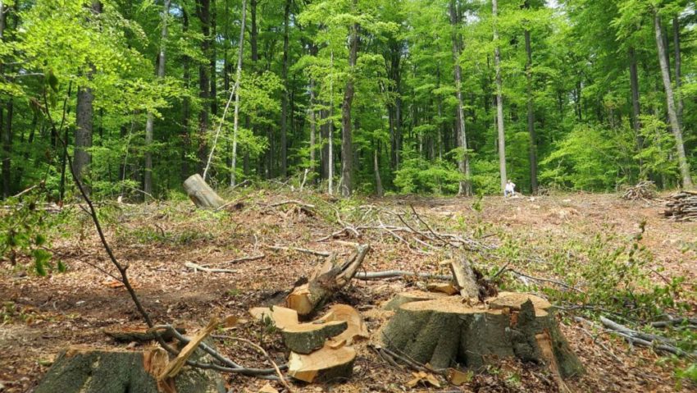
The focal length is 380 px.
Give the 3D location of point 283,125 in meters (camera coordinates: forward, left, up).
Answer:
(21.77, 3.71, 4.02)

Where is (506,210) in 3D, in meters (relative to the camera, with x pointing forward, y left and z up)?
(13.41, -5.54, -0.49)

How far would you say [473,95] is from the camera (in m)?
31.3

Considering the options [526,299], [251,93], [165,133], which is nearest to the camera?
[526,299]

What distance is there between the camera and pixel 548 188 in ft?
61.4

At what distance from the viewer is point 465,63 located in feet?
64.8

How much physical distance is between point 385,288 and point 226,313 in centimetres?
202

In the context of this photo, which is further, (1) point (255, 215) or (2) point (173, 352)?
(1) point (255, 215)

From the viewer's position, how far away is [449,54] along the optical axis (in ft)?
74.0

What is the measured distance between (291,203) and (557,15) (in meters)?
16.9

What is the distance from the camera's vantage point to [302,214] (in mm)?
9609

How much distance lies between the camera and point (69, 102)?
53.9 feet

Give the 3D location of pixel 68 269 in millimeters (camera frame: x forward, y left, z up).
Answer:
(5859, 4292, -1119)

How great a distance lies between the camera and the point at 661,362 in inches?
124

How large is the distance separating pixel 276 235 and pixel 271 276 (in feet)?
8.28

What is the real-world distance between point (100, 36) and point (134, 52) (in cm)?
172

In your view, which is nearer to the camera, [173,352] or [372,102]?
[173,352]

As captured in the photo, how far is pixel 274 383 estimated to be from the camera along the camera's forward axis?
2.82m

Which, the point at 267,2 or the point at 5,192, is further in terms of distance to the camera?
the point at 267,2

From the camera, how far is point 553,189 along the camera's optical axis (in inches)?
711

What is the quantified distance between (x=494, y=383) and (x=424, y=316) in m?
0.71

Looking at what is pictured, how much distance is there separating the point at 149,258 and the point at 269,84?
1143 centimetres

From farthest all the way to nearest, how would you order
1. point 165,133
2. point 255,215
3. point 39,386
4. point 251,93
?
1. point 165,133
2. point 251,93
3. point 255,215
4. point 39,386
